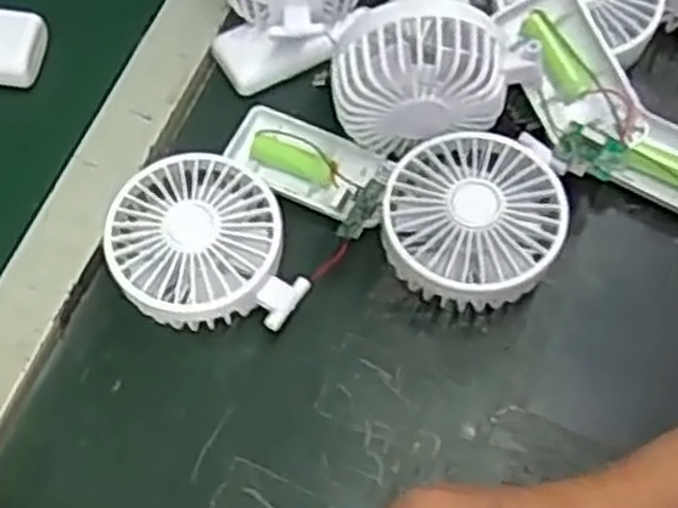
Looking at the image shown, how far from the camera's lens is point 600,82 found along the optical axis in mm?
457

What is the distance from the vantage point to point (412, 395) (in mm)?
434

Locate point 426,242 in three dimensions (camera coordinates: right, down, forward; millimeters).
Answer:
(42, -5, 433)

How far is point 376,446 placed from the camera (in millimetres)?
422

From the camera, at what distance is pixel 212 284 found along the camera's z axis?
1.363 feet

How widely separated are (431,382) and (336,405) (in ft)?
0.16

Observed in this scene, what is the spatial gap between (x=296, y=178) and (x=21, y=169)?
0.17 metres

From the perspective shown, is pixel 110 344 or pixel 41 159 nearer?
pixel 110 344

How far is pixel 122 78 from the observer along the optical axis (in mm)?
500

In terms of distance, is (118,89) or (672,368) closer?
(672,368)

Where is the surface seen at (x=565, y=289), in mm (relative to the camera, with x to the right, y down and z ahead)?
(114, 19, 453)

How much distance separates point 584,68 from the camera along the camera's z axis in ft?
1.50

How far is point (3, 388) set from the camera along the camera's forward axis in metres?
0.43

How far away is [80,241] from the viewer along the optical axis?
1.524 ft

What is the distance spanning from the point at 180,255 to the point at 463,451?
0.17 m

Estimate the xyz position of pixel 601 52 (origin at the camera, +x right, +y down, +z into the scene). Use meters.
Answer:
(0.131, -0.101, 0.456)

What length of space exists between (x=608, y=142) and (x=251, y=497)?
0.25 m

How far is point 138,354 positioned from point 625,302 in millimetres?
249

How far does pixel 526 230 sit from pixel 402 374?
93mm

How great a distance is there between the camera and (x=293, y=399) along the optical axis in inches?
17.09

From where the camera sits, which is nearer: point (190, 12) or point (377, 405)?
point (377, 405)
